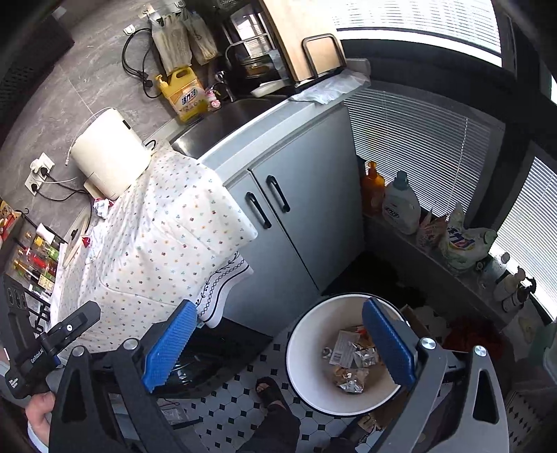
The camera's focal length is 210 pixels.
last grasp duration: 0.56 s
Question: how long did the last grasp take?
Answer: The last grasp took 0.56 s.

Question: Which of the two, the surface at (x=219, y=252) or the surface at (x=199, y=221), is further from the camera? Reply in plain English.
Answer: Seen from the camera, of the surface at (x=219, y=252) and the surface at (x=199, y=221) the further one is the surface at (x=219, y=252).

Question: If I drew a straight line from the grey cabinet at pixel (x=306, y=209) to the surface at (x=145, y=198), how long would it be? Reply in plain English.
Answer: The surface at (x=145, y=198) lies at a distance from the grey cabinet at pixel (x=306, y=209) of about 43cm.

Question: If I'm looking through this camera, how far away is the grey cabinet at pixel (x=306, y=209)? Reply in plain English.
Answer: The picture puts the grey cabinet at pixel (x=306, y=209) at a depth of 61cm.

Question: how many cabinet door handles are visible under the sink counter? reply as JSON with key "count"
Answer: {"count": 2}

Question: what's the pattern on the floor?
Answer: The floor has a light and dark checkered pattern of small dark squares.

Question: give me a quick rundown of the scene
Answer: It's a small, cluttered kitchen area with a sink set into a counter and bottles and bags kept on a ledge by the windows. A patterned cloth covers the surface on the left. Black and blue gripper fingers show at the bottom, near someone's feet and a round tub holding some packets.

